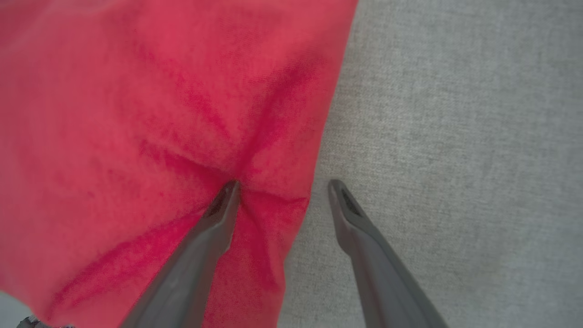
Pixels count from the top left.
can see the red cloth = Y
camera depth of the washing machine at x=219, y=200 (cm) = not visible
